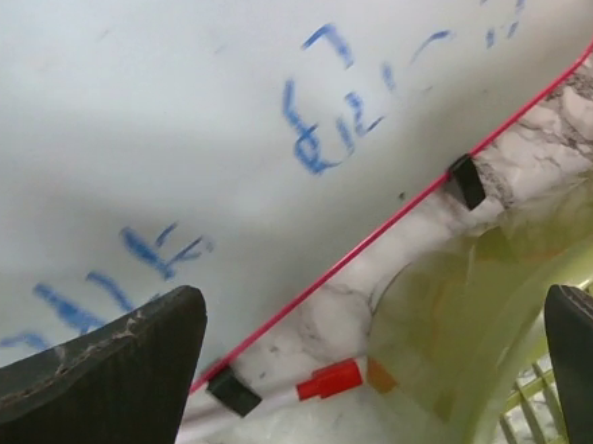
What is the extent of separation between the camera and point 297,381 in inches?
12.25

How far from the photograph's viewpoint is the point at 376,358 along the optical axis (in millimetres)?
288

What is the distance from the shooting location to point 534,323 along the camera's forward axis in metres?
0.148

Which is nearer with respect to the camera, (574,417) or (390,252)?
(574,417)

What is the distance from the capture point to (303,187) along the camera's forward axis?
0.727 ft

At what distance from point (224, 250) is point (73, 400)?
125 mm

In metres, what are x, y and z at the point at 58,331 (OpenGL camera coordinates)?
(-0.071, -0.034, -0.194)

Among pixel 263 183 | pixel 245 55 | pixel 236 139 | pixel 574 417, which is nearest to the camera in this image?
pixel 574 417

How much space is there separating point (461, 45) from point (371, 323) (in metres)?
0.158

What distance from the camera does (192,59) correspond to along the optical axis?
0.153 metres

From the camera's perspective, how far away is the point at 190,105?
163 millimetres

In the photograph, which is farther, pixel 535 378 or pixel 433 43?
pixel 535 378

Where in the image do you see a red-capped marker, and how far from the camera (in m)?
[293,386], 0.311 m

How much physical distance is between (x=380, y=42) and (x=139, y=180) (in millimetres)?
87

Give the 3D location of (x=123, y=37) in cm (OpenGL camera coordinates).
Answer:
(-3.7, 4.1, -13.8)

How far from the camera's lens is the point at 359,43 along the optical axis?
0.184 metres

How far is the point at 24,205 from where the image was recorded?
0.508 feet

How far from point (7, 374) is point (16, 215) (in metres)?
0.067
